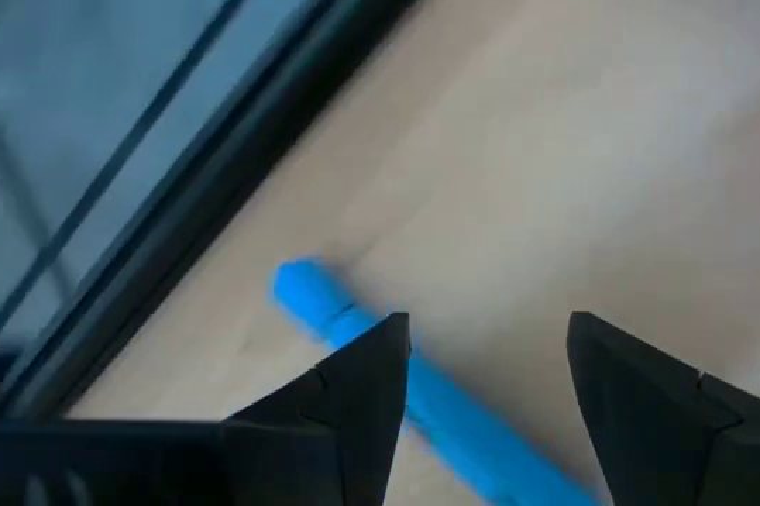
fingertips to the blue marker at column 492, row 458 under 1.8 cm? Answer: No.
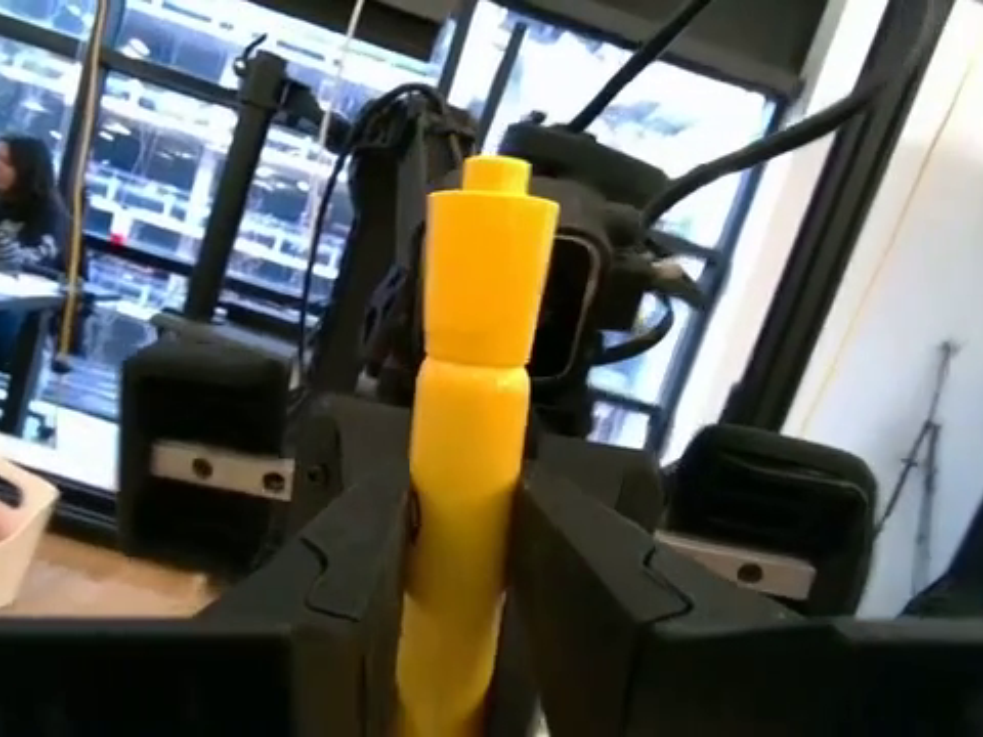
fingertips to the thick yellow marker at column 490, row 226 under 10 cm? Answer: Yes.
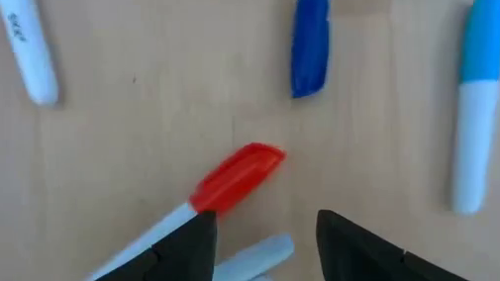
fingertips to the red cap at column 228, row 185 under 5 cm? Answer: Yes.
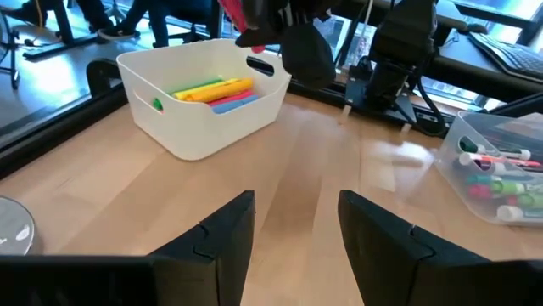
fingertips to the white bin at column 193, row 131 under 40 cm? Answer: Yes.
